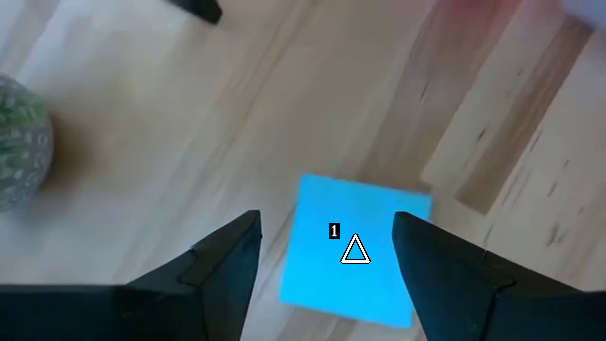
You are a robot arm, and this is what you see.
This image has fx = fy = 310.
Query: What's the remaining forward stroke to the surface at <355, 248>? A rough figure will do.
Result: 0.05m
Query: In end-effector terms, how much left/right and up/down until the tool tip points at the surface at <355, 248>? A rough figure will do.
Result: right: 0.02m and down: 0.04m
